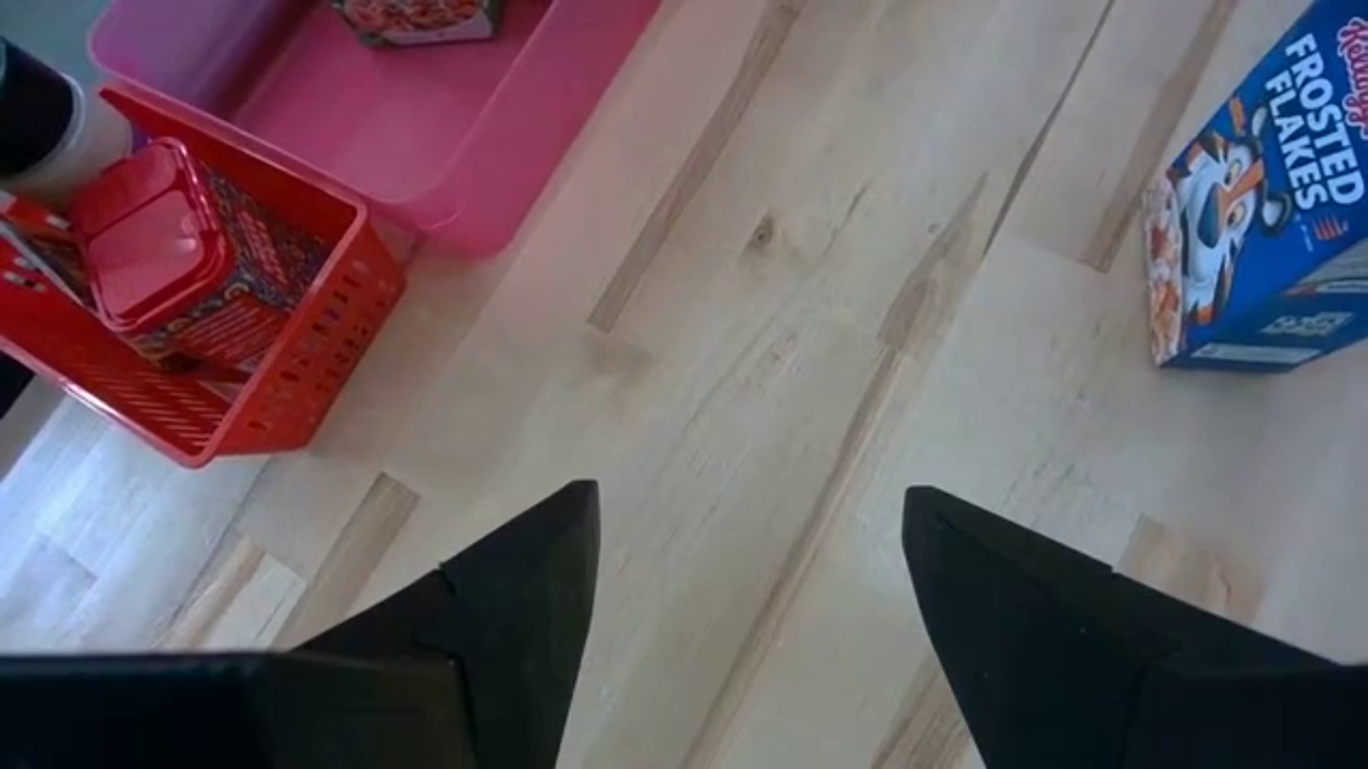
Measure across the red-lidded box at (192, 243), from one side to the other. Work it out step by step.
Actual size ≈ 6.8 cm
Edge pixels: (126, 339), (232, 186)
Size in pixels = √((232 − 126)² + (339 − 186)²) = 186 px
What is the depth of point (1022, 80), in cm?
29.1
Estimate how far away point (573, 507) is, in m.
0.095
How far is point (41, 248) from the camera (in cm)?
23.6
